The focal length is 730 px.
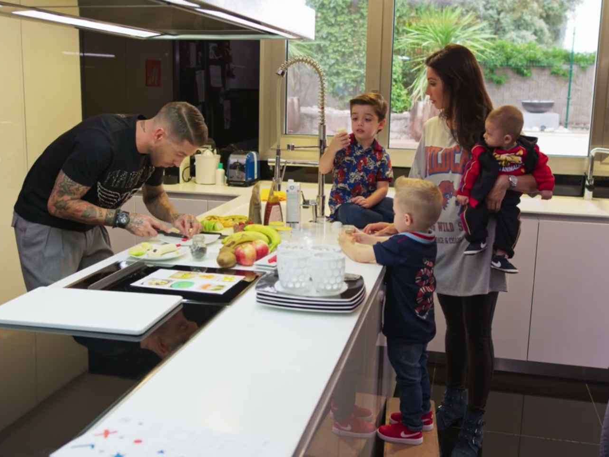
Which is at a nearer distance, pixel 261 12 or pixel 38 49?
pixel 261 12

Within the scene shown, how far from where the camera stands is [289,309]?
1.88 metres

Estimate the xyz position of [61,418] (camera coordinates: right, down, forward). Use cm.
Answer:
(-43, 34, 129)

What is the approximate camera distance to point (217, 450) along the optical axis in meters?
1.16

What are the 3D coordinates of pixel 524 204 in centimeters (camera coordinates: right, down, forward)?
(115, -13, 380)

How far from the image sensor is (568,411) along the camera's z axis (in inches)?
136

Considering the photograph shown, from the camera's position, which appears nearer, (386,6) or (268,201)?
(268,201)

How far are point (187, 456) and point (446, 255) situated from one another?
1760 mm

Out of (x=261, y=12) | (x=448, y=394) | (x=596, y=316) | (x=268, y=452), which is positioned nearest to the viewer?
(x=268, y=452)

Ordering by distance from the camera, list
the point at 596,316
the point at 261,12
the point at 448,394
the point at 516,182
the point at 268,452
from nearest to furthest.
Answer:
the point at 268,452, the point at 261,12, the point at 516,182, the point at 448,394, the point at 596,316

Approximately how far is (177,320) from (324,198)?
4.73 feet

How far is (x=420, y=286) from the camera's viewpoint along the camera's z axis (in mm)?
2312

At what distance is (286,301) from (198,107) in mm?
2797

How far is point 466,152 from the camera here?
105 inches

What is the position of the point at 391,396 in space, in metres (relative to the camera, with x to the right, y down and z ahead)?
(0.37, 0.71, 3.09)

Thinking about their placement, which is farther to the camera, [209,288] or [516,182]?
[516,182]

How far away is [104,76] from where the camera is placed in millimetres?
4403

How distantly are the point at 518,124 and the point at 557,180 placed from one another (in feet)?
6.11

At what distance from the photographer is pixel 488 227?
2656mm

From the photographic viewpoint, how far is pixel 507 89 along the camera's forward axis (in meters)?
4.29

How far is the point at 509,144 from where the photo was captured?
260 centimetres

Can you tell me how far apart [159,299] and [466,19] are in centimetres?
305

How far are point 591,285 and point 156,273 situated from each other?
2.41 meters
